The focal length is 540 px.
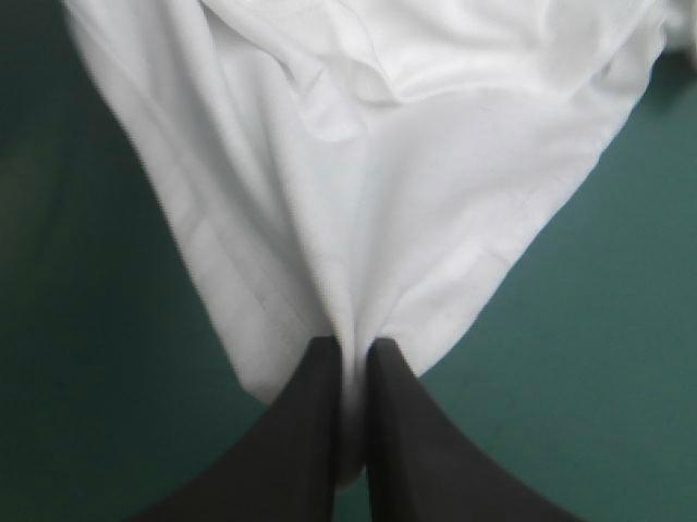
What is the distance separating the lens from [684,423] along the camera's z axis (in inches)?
12.55

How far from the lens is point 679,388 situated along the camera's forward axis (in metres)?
0.319

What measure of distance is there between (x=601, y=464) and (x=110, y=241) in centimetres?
30.7

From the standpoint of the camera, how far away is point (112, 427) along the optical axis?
0.296 meters

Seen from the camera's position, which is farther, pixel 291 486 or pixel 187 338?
pixel 187 338

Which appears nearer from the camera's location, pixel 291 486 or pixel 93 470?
pixel 291 486

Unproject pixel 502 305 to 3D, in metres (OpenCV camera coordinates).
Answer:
(0.090, 0.040, 0.312)

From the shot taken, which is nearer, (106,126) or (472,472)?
(472,472)

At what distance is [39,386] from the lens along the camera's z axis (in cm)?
29.4

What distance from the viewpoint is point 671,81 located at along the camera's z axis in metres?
0.316

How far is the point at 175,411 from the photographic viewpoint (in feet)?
0.977

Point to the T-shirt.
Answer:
[370,185]

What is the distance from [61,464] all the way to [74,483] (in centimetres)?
1.2

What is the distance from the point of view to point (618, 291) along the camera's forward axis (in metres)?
0.317

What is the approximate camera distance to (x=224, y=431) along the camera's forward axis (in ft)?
0.980

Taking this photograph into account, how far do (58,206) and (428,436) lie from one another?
0.276m

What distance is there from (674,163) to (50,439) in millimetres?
384

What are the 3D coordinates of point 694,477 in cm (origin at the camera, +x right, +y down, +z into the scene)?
(20.4, 14.3, 31.8)
